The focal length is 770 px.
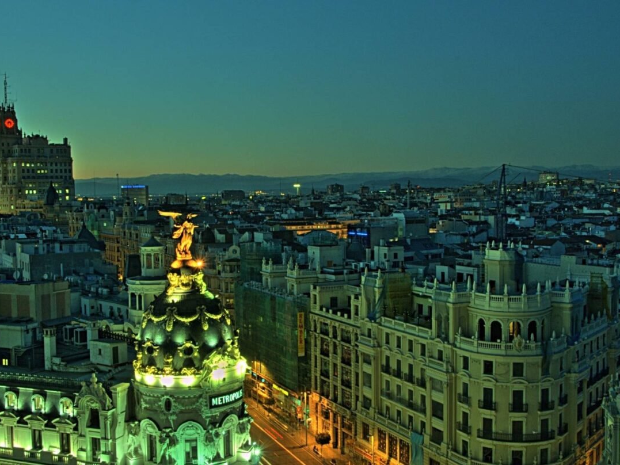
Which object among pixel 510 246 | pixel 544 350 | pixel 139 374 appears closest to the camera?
pixel 139 374

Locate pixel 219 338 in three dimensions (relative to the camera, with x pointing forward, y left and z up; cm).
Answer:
(4797, 566, -661)

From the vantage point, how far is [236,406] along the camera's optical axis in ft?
159

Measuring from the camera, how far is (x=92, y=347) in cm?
5677

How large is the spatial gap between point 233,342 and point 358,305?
26248 mm

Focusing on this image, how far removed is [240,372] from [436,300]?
797 inches

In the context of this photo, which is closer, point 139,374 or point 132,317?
point 139,374

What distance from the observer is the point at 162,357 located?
46.3m

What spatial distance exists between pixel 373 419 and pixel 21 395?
33.0m

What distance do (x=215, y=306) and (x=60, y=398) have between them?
38.0ft

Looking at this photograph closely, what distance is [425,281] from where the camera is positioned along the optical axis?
72.5 meters

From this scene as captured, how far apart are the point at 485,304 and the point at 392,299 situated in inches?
598

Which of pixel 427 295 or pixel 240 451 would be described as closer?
pixel 240 451

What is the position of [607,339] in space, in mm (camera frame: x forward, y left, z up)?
(67318, -25719, -9251)

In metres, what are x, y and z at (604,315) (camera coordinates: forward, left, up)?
(66.68, -25.23, -7.14)

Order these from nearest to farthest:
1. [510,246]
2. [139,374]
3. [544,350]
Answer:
1. [139,374]
2. [544,350]
3. [510,246]

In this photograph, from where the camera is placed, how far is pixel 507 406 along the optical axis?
57.7 m

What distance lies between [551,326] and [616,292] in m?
13.1

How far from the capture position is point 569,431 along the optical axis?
59.8 m

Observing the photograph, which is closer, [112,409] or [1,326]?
[112,409]

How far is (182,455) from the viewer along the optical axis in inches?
1832

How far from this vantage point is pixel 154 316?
47.4 meters

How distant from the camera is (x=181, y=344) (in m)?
46.7
